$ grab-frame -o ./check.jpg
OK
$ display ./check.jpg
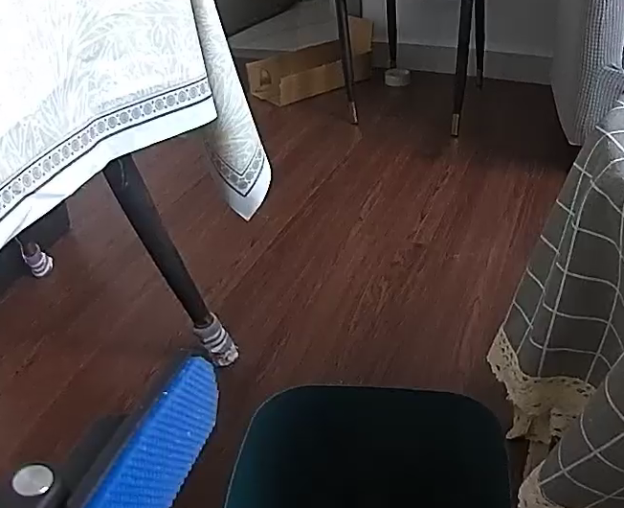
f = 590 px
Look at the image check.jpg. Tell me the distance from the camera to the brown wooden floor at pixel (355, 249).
1.17 m

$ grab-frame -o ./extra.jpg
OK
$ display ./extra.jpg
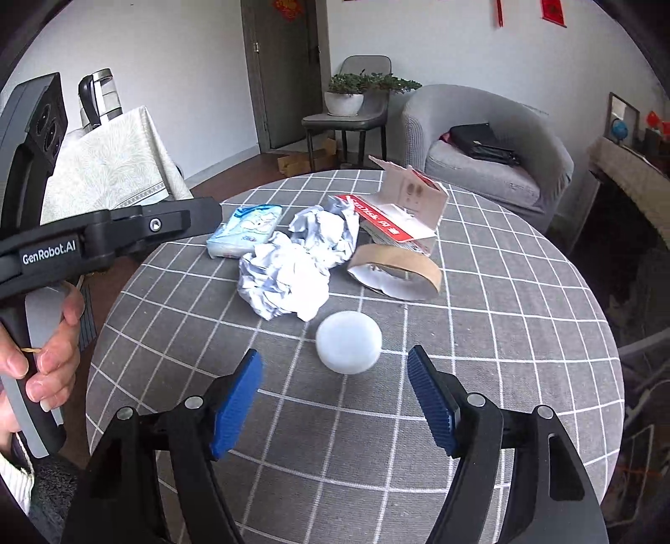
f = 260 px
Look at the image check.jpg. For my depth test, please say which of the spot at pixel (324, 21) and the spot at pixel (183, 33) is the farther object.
The spot at pixel (324, 21)

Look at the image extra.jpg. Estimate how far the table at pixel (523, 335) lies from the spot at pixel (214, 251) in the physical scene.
0.26 m

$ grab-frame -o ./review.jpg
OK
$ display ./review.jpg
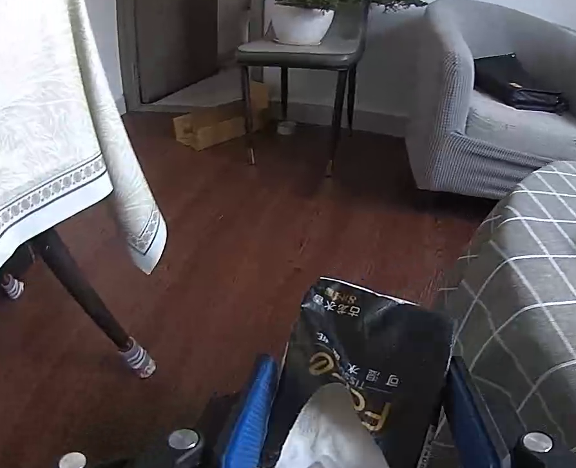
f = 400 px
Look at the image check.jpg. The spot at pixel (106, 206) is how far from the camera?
1.42 m

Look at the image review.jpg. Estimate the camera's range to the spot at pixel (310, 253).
1.05 m

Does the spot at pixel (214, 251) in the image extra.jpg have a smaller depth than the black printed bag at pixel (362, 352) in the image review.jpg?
No

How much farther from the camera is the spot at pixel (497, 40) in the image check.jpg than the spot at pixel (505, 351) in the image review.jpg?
1.57 m

